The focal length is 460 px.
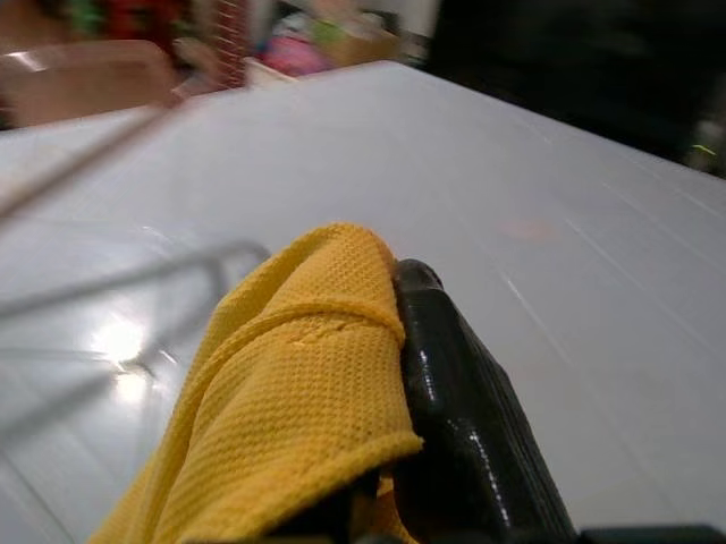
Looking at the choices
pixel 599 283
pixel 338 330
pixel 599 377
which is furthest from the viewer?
pixel 599 283

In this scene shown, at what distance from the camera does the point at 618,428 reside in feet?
0.816

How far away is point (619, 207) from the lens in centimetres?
50.1

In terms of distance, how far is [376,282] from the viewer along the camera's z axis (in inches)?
2.82

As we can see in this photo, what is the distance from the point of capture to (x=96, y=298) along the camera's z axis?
0.265 meters

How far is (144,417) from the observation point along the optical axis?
0.209 meters

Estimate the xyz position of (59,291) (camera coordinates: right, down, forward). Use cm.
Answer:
(-17.4, 1.4, 26.4)

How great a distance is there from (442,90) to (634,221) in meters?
0.495

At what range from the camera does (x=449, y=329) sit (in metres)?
0.066

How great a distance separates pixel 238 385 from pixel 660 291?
0.406 metres

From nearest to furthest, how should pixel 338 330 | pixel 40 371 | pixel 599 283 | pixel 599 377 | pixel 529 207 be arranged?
pixel 338 330 < pixel 40 371 < pixel 599 377 < pixel 599 283 < pixel 529 207

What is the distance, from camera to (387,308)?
0.066 metres

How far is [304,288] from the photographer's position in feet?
0.226

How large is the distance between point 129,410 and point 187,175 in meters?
0.248

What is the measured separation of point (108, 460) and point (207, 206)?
21.7 centimetres

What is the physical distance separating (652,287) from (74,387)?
1.343 ft

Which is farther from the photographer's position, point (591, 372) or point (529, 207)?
point (529, 207)

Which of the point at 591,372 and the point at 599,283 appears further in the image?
the point at 599,283

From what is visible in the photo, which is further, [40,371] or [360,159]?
[360,159]

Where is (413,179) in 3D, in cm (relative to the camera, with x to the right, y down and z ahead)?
(5.2, -9.0, 46.8)

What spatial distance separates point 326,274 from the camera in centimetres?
7.1

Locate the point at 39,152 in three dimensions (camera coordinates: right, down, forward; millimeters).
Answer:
(-280, -100, 397)

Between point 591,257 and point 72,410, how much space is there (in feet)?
1.275
